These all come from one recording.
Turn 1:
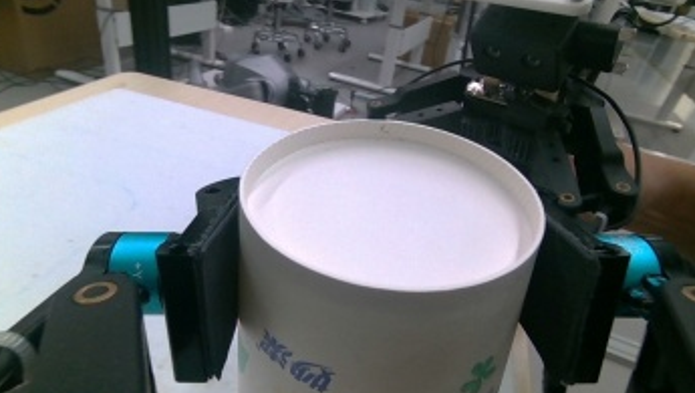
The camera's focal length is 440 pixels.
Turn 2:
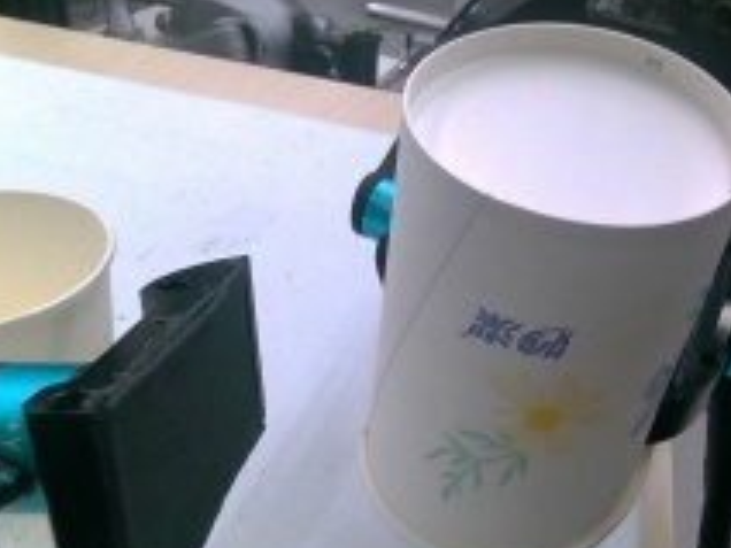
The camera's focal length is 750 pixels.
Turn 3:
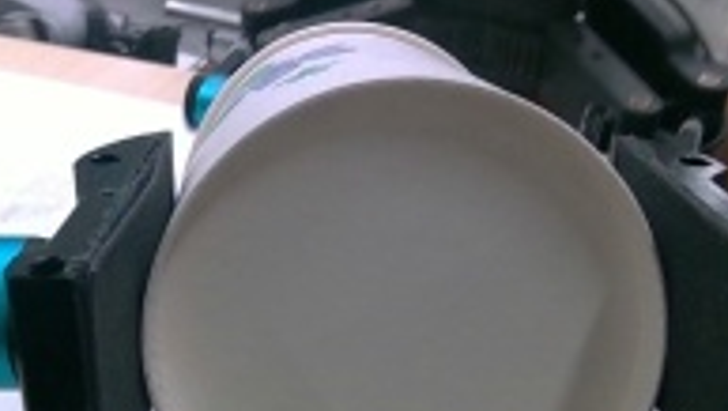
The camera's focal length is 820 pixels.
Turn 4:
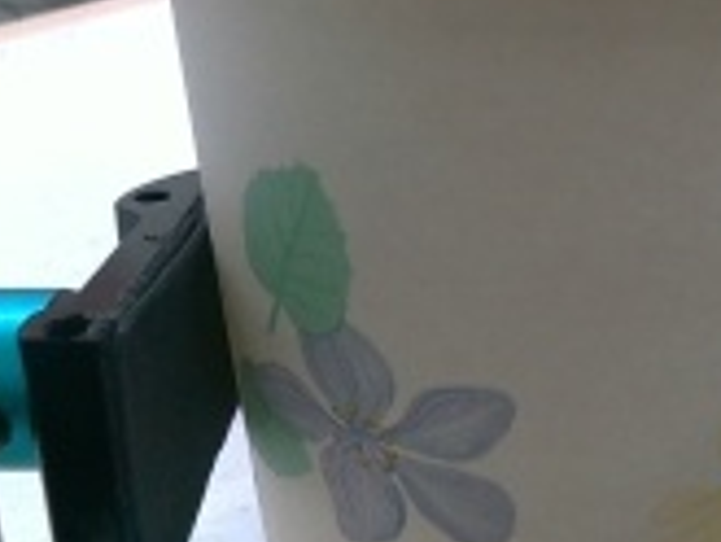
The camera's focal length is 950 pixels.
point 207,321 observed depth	9 cm
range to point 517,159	6 cm
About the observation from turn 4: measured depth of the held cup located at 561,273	6 cm
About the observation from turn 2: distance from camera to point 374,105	56 cm
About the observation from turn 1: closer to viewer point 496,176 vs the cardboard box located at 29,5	point 496,176
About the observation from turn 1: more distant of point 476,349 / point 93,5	point 93,5
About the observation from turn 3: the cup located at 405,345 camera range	8 cm
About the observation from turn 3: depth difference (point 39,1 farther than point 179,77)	130 cm
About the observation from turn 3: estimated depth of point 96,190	9 cm
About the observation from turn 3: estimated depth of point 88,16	192 cm
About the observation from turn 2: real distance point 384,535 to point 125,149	30 cm
